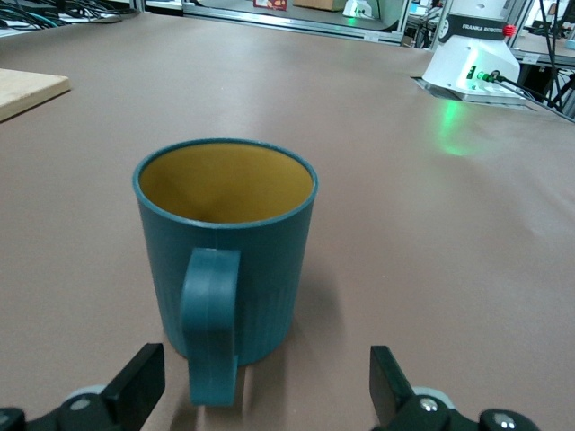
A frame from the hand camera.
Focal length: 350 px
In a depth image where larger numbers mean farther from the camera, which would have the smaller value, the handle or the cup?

the handle

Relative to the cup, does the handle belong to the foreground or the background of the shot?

the foreground

